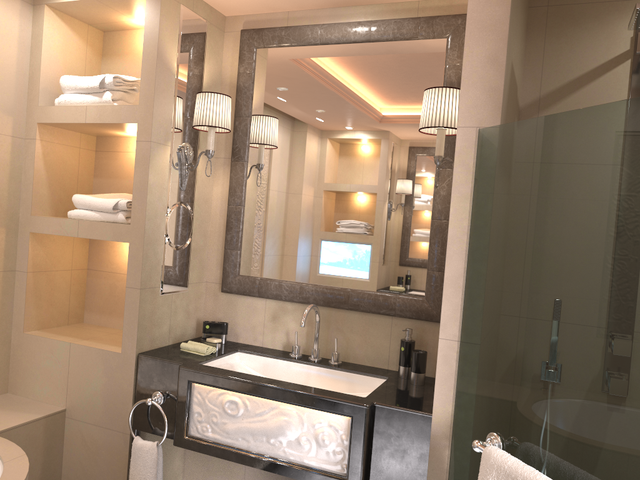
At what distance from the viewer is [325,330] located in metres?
2.61

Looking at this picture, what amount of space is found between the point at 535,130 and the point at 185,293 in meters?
2.67

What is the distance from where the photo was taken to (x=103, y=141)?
297cm

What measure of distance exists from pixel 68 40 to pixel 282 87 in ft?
3.64

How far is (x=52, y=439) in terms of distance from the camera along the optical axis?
8.23 ft

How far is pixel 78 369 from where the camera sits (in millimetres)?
2535

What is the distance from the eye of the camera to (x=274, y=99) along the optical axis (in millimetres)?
2695

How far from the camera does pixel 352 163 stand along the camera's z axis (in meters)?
2.54

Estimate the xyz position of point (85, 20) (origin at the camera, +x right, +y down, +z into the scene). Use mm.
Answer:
(-1189, -1116, 2816)

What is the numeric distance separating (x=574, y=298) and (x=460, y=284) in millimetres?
2293

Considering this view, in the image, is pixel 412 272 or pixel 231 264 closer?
pixel 412 272

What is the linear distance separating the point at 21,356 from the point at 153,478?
0.96 meters

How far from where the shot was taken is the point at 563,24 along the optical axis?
2220mm

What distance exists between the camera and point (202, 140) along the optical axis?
2727mm

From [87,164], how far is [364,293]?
1637 millimetres

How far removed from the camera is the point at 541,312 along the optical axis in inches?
140

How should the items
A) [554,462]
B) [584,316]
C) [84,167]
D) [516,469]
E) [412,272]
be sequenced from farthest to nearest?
[584,316], [554,462], [84,167], [412,272], [516,469]

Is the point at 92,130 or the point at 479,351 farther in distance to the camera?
the point at 479,351

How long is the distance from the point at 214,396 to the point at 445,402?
994mm

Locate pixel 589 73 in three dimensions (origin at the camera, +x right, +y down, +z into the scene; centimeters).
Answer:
(106, -66, 218)

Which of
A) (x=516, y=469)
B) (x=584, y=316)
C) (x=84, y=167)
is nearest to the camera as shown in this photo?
(x=516, y=469)

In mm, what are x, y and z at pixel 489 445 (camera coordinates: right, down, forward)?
(445, 538, 1452)

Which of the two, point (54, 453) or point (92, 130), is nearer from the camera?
point (54, 453)
